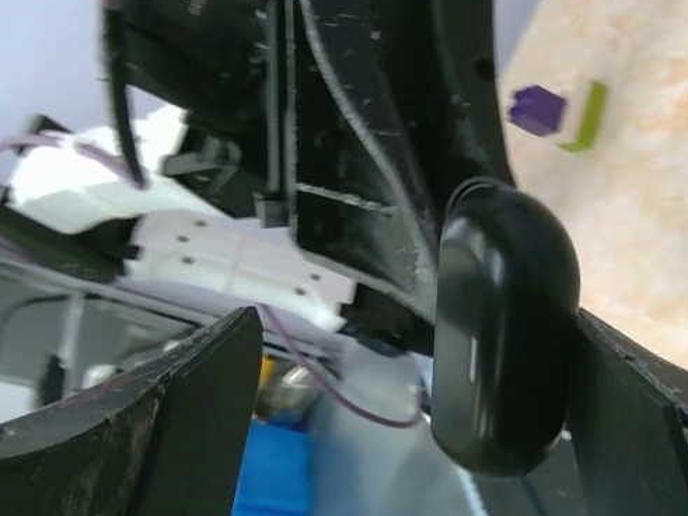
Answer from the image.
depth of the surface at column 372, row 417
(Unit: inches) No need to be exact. 32 inches
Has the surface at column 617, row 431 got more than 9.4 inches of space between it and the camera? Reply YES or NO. NO
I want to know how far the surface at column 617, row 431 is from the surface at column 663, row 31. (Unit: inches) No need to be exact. 20 inches
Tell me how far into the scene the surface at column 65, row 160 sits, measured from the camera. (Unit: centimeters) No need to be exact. 44 centimeters
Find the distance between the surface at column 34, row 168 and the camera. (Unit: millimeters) 461 millimeters
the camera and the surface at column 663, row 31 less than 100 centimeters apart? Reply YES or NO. YES
